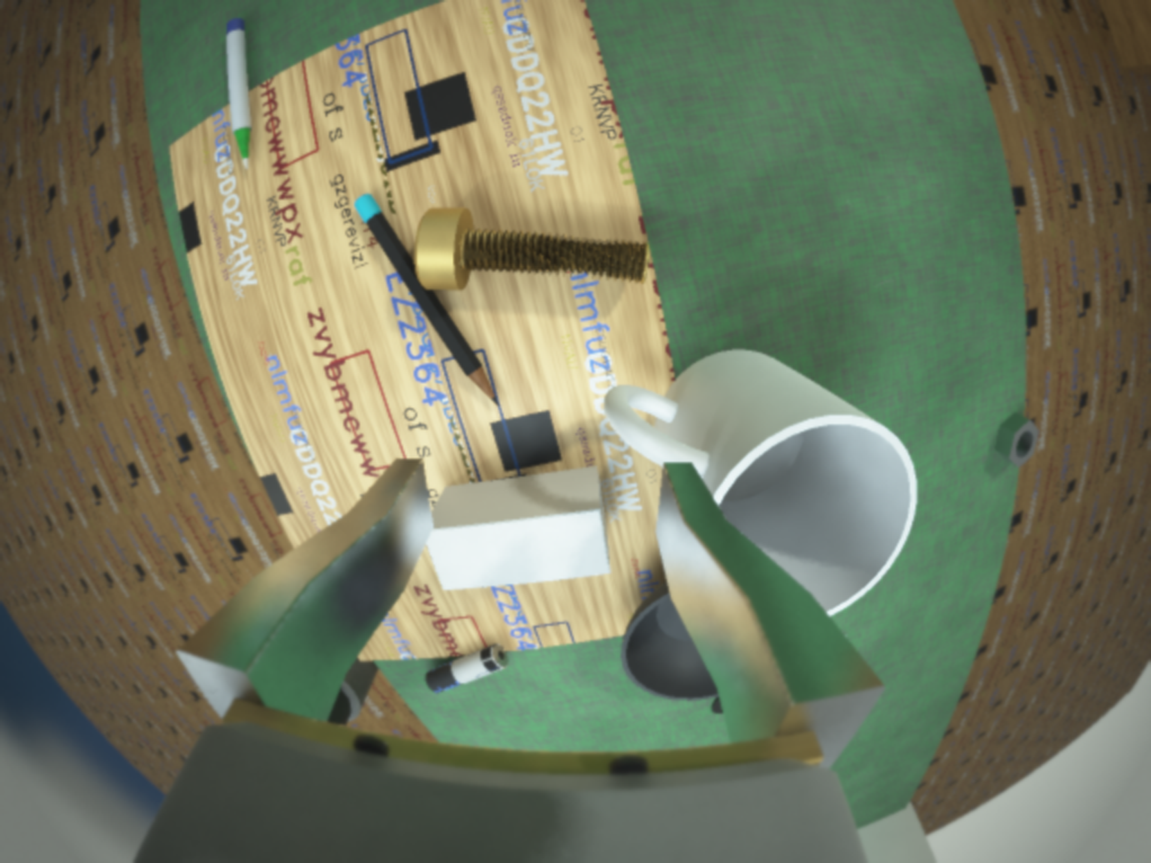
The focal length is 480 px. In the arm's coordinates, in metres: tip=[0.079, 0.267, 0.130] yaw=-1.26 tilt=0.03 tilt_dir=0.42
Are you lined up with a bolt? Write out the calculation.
Bolt: pixel (504, 250)
Spot straight below the gripper: (559, 390)
Gap right in the picture ~ -0.022 m
Gap up in the picture ~ 0.070 m
Picture right, in the arm's axes = (cos(yaw), sin(yaw)) = (cos(-1.26), sin(-1.26)) = (0.306, -0.952)
Picture up, in the arm's axes = (-sin(yaw), cos(yaw)) = (0.952, 0.306)
Move = gap right * picture right + gap up * picture up = -0.022 * (0.306, -0.952) + 0.070 * (0.952, 0.306) = (0.060, 0.042) m
New position = tip + move = (0.079, 0.267) + (0.060, 0.042) = (0.139, 0.309) m
Length of the move = sqrt(0.060**2 + 0.042**2) = 0.073 m
Lined up (within 0.02 m)? 0.073 >= 0.02, so no
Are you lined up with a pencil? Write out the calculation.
Pencil: pixel (421, 295)
Spot straight below the gripper: (559, 390)
Gap right in the picture ~ -0.066 m
Gap up in the picture ~ 0.051 m
Picture right, in the arm's axes = (cos(yaw), sin(yaw)) = (cos(-1.26), sin(-1.26)) = (0.306, -0.952)
Picture up, in the arm's axes = (-sin(yaw), cos(yaw)) = (0.952, 0.306)
Move = gap right * picture right + gap up * picture up = -0.066 * (0.306, -0.952) + 0.051 * (0.952, 0.306) = (0.028, 0.078) m
New position = tip + move = (0.079, 0.267) + (0.028, 0.078) = (0.107, 0.345) m
Length of the move = sqrt(0.028**2 + 0.078**2) = 0.083 m
Lined up (within 0.02 m)? 0.083 >= 0.02, so no
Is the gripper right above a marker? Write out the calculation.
Marker: pixel (238, 87)
Spot straight below the gripper: (559, 390)
Gap right in the picture ~ -0.180 m
Gap up in the picture ~ 0.185 m
Picture right, in the arm's axes = (cos(yaw), sin(yaw)) = (cos(-1.26), sin(-1.26)) = (0.306, -0.952)
Picture up, in the arm's axes = (-sin(yaw), cos(yaw)) = (0.952, 0.306)
Move = gap right * picture right + gap up * picture up = -0.180 * (0.306, -0.952) + 0.185 * (0.952, 0.306) = (0.121, 0.228) m
New position = tip + move = (0.079, 0.267) + (0.121, 0.228) = (0.200, 0.495) m
Length of the move = sqrt(0.121**2 + 0.228**2) = 0.258 m
Lined up (within 0.02 m)? 0.258 >= 0.02, so no
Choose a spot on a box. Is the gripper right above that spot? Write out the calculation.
Box: pixel (520, 531)
Spot straight below the gripper: (559, 390)
Gap right in the picture ~ -0.016 m
Gap up in the picture ~ -0.054 m
Picture right, in the arm's axes = (cos(yaw), sin(yaw)) = (cos(-1.26), sin(-1.26)) = (0.306, -0.952)
Picture up, in the arm's axes = (-sin(yaw), cos(yaw)) = (0.952, 0.306)
Move = gap right * picture right + gap up * picture up = -0.016 * (0.306, -0.952) + (-0.054) * (0.952, 0.306) = (-0.056, -0.001) m
New position = tip + move = (0.079, 0.267) + (-0.056, -0.001) = (0.023, 0.266) m
Length of the move = sqrt((-0.056)**2 + (-0.001)**2) = 0.056 m
Lined up (within 0.02 m)? 0.056 >= 0.02, so no
